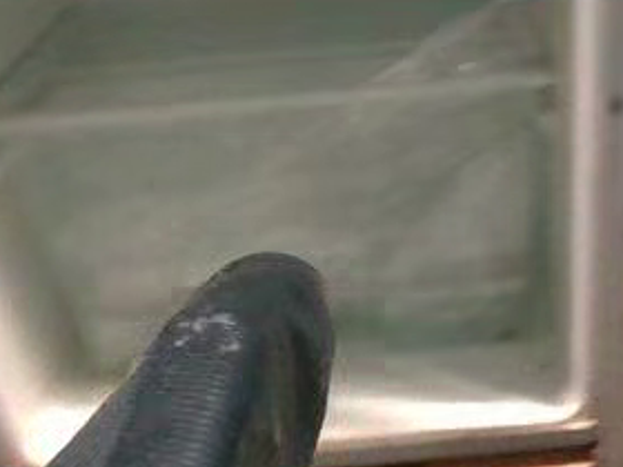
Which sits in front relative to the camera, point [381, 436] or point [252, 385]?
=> Of the two, point [381, 436] and point [252, 385], the one nearest the camera is point [252, 385].
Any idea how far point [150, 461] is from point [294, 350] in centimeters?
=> distance from point [150, 461] to point [294, 350] is roughly 2.2 cm
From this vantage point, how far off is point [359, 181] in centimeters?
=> Point [359, 181] lies at roughly 61.9 cm from the camera.
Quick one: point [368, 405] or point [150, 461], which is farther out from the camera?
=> Looking at point [150, 461] and point [368, 405], the one further back is point [368, 405].
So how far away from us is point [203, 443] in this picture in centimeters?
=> Point [203, 443] appears at a camera distance of 6.5 cm.
